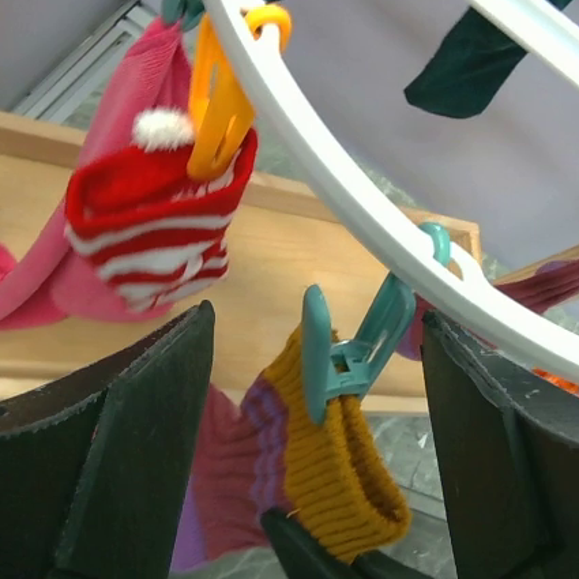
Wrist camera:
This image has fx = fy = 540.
[request] If a wiper moved rightward across the whole photo, which would it pass later, the pink sock near x=3, y=293 or the teal clip near x=348, y=367?
[reply] the teal clip
[request] To drag the pink sock near x=3, y=293 away from the teal clip near x=348, y=367, should I pull it rightward in the picture?
[reply] no
